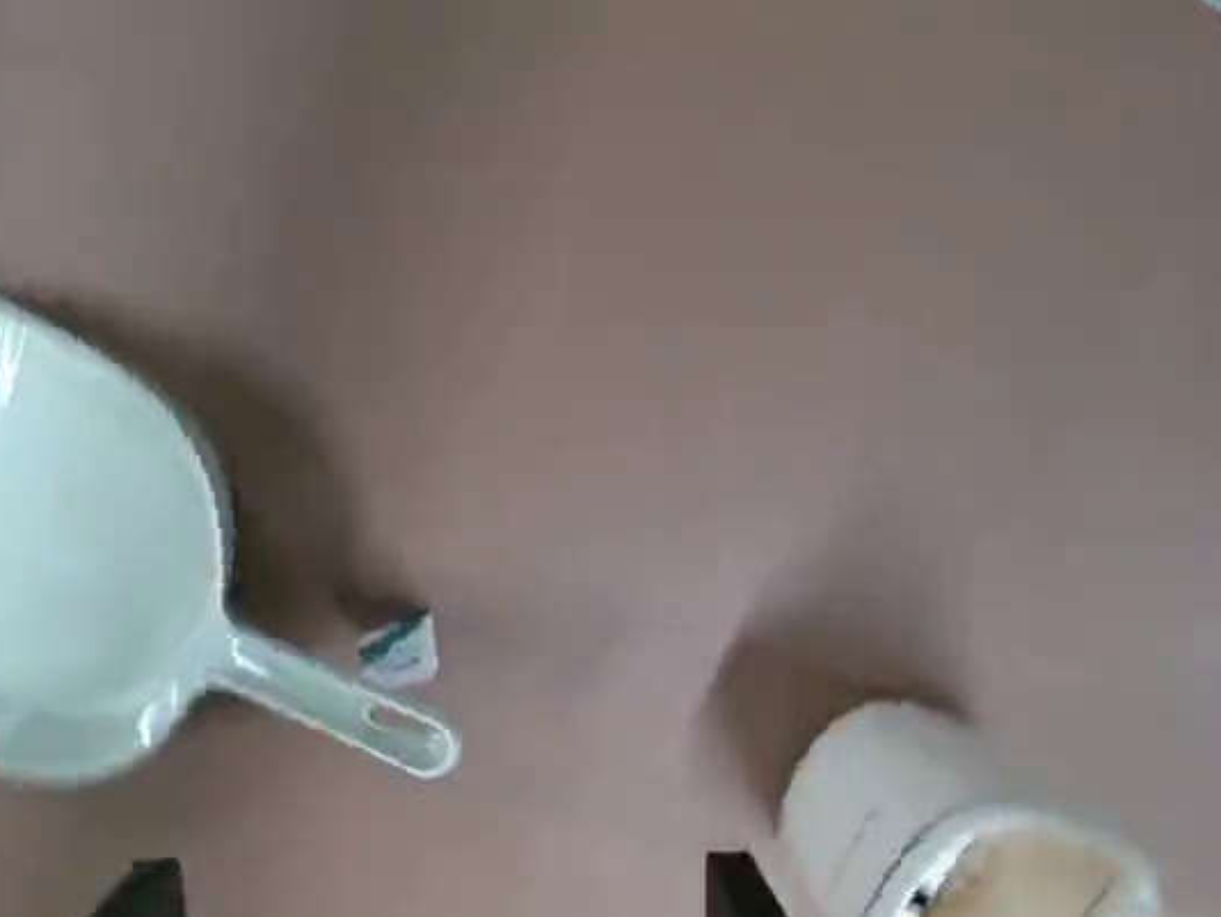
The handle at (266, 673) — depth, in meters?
approximately 0.437 m
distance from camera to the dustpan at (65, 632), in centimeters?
approximately 47.2 cm
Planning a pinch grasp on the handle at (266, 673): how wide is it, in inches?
approximately 1.2 in
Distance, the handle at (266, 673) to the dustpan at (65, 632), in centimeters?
approximately 12.4 cm
